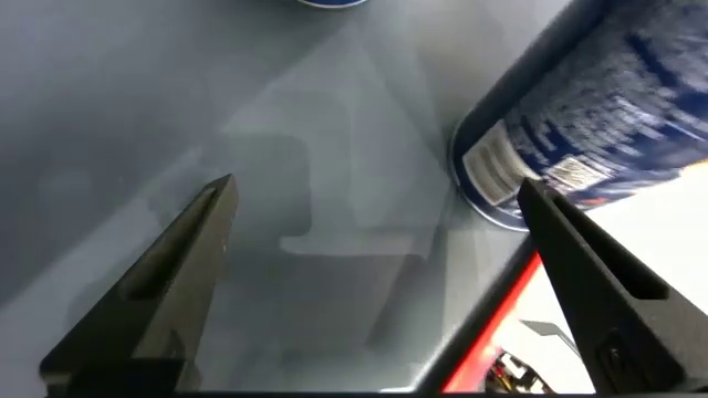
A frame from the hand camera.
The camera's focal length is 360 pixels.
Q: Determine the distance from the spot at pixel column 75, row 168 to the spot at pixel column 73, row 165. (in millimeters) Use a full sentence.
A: The 3D distance between the spot at pixel column 75, row 168 and the spot at pixel column 73, row 165 comes to 2 mm.
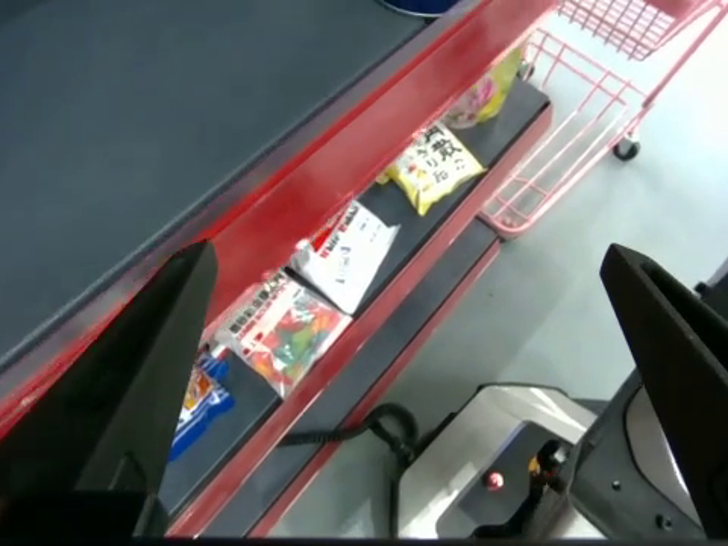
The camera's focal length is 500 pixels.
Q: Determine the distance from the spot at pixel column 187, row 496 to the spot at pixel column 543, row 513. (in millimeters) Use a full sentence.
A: The 3D distance between the spot at pixel column 187, row 496 and the spot at pixel column 543, row 513 comes to 379 mm.
